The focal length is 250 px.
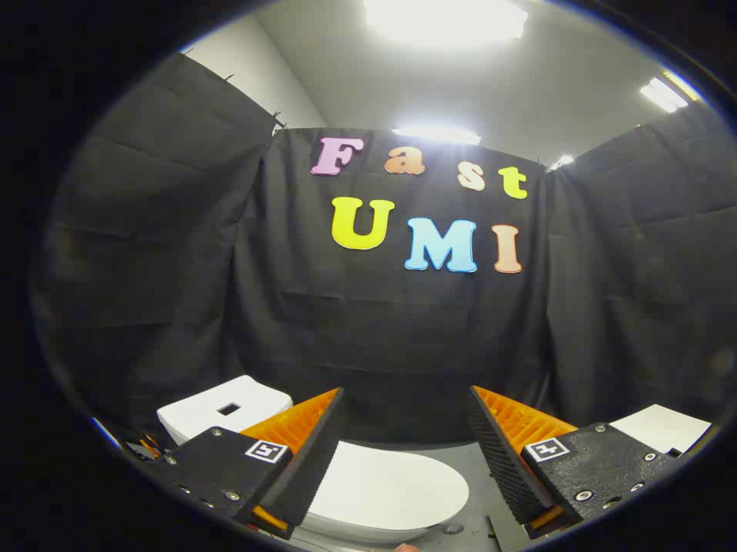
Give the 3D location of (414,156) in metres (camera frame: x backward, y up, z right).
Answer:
(-1.370, 0.853, 0.247)

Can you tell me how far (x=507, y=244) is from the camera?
1.192m

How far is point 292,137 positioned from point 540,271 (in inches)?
68.75

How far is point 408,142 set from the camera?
1.403 meters

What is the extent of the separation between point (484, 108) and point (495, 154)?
171.9 centimetres

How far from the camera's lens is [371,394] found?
1047 mm

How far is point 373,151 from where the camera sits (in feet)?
4.515

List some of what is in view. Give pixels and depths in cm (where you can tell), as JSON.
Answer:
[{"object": "tank", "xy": [222, 410], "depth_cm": 41.4}, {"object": "toilet lid", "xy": [388, 491]}]

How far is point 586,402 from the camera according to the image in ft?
1.985

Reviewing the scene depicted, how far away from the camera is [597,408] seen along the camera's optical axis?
0.542 m

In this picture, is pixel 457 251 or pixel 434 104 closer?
pixel 457 251

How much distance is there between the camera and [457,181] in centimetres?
131.4

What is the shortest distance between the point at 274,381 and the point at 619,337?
60.80 inches

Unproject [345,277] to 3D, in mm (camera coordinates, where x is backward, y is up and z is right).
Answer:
(-1181, -5, -108)

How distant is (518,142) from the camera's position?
257.6cm

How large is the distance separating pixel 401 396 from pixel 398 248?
818 millimetres

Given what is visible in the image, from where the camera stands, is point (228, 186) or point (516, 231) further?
point (516, 231)

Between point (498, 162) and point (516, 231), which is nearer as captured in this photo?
point (516, 231)
